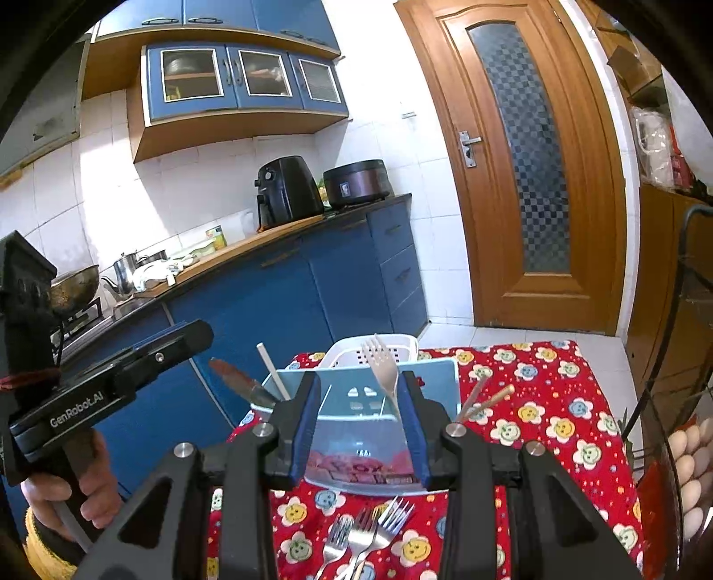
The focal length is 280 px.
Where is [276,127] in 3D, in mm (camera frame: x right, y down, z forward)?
(-414, -937, 1133)

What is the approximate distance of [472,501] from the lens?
0.05 metres

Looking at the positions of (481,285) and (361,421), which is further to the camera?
(481,285)

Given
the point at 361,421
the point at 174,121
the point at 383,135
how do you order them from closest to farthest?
the point at 361,421 → the point at 174,121 → the point at 383,135

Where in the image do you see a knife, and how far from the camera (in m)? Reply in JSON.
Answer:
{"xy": [235, 379], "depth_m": 0.233}

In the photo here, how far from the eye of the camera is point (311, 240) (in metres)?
0.88

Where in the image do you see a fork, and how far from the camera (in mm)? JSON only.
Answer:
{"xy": [383, 374], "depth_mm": 234}

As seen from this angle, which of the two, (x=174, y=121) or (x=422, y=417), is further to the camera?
(x=174, y=121)

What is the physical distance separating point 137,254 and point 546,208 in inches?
69.25

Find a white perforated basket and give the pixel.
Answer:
(405, 347)

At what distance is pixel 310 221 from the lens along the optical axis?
33.82 inches

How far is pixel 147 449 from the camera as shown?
45.9 centimetres

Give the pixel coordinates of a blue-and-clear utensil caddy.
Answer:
(361,428)

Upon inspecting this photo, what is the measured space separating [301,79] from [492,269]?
54.22 inches

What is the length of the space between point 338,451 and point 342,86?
1.73 meters

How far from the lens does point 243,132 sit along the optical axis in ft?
3.37

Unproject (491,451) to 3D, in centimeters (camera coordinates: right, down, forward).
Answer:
(4.2, 4.4, 6.9)

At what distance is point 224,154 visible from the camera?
3.445 feet

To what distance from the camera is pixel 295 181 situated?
100.4cm

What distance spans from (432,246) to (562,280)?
739mm

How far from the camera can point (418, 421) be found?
0.278 feet

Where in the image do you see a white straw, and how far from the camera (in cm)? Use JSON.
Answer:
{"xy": [273, 370], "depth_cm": 28.6}
